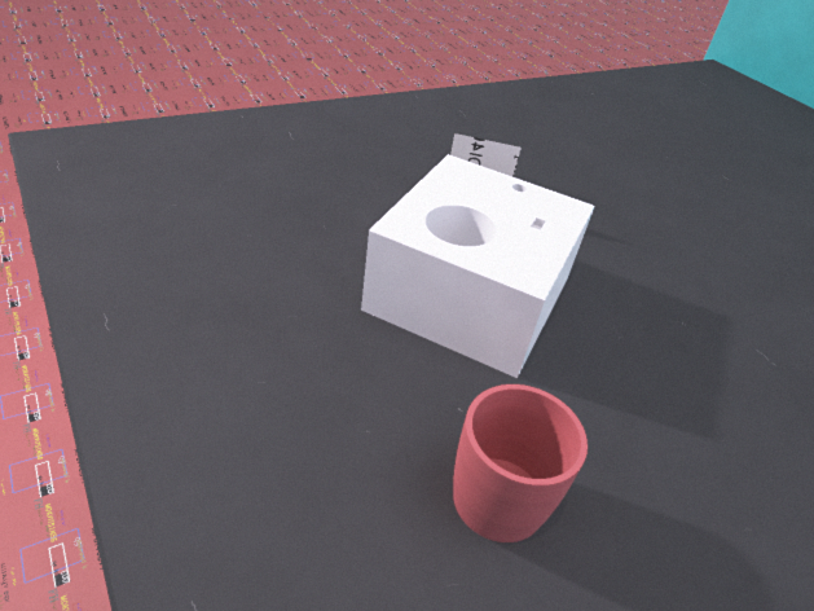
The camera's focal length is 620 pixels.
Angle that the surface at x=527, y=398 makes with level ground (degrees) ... 89°
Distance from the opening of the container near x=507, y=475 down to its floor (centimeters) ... 4 cm
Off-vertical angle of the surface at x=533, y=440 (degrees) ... 4°
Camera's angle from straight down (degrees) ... 49°
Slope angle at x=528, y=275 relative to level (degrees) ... 0°
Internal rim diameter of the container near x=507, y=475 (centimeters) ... 4 cm
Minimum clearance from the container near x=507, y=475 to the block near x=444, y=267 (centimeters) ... 5 cm
